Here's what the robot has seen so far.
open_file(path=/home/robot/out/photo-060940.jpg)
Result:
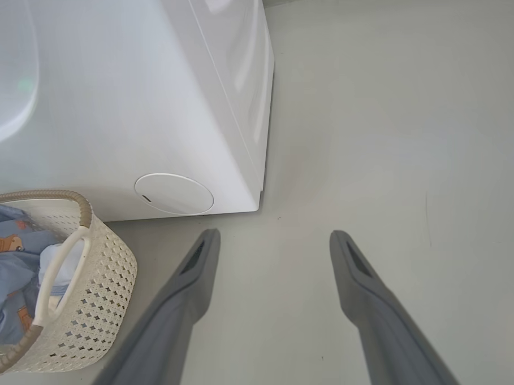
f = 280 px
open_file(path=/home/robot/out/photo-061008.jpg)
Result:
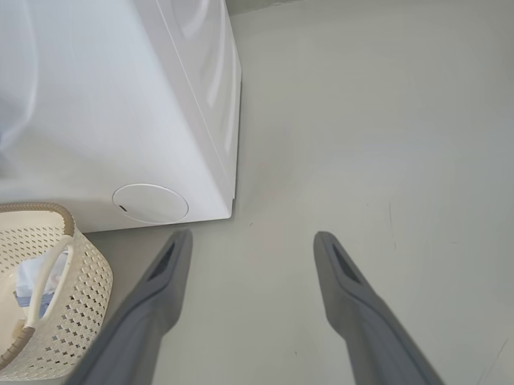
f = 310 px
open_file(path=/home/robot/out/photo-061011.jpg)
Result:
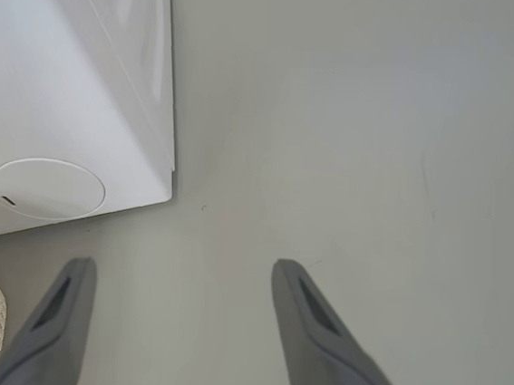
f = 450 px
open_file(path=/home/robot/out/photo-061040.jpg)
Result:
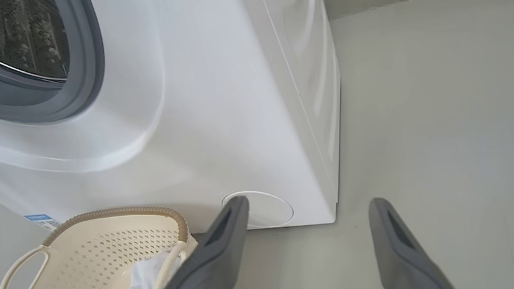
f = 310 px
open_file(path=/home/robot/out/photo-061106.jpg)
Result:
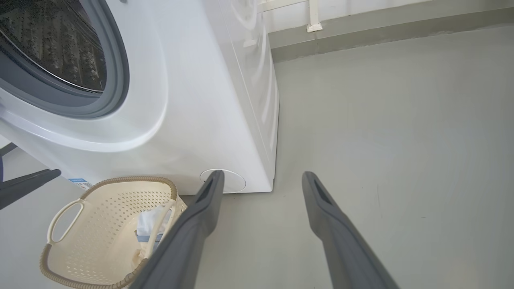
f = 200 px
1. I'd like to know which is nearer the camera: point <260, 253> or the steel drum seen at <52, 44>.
point <260, 253>
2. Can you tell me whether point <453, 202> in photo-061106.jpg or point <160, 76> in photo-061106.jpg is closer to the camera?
Point <160, 76> in photo-061106.jpg, it seems.
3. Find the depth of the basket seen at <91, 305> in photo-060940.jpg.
Maybe 32.7 cm.
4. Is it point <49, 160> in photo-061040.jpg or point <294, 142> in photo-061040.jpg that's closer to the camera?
The closer one is point <294, 142> in photo-061040.jpg.
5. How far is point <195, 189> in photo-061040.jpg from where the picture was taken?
Roughly 44.4 cm from the viewpoint.
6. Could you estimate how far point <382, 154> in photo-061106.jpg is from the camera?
48.9 cm, roughly.
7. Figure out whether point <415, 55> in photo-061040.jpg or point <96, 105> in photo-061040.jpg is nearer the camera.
Going with point <96, 105> in photo-061040.jpg.
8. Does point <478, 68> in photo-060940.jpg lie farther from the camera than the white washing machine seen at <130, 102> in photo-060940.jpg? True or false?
true
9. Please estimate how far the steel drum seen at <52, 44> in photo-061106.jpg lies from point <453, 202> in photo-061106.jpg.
Close to 101.2 cm.
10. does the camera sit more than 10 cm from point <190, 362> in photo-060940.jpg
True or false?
true
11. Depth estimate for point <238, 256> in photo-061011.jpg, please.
I'd estimate 42.4 cm.
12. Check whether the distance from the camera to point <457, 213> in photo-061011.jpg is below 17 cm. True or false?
false
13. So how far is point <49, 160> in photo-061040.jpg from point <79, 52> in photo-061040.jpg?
Close to 23.0 cm.
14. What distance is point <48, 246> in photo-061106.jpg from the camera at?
Somewhere near 38.7 cm.
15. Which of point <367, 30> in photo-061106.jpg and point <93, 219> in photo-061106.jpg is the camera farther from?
Point <367, 30> in photo-061106.jpg, it's more distant.
